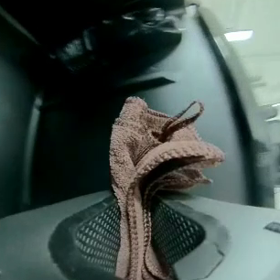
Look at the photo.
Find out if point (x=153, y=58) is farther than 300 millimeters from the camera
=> no
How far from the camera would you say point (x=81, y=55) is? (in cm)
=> 18.2 centimeters
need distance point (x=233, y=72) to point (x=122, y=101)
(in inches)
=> 6.4 inches
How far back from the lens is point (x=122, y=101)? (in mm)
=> 184 millimeters
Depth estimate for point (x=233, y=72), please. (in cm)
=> 15.5 centimeters
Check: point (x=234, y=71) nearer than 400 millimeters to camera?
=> yes
